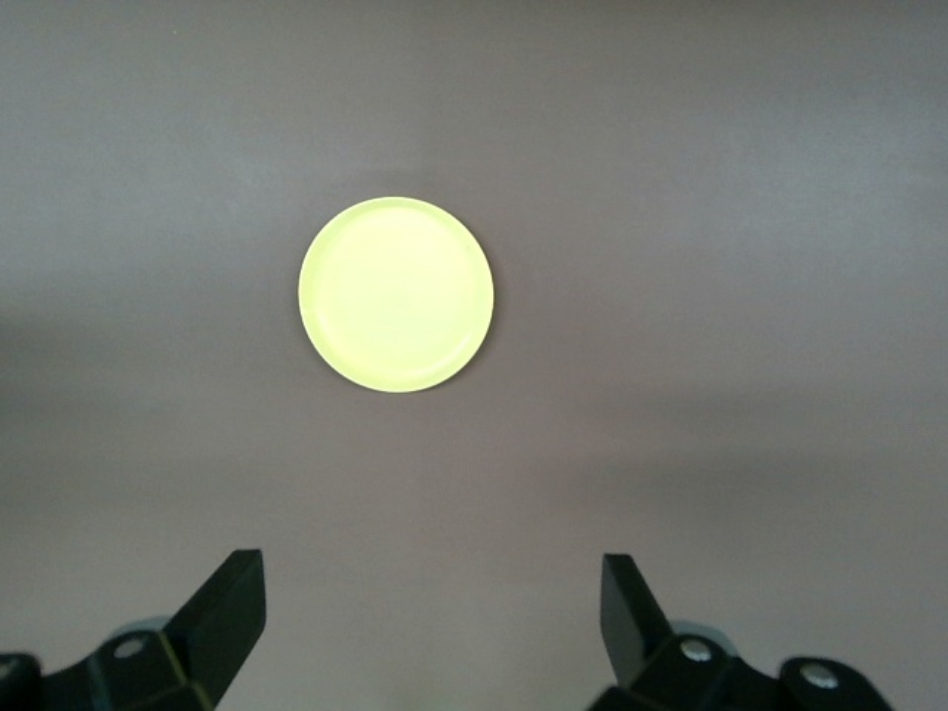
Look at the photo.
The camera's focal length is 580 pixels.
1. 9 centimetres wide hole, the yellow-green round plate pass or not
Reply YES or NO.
NO
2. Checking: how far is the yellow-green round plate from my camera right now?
It's 55.8 centimetres away.
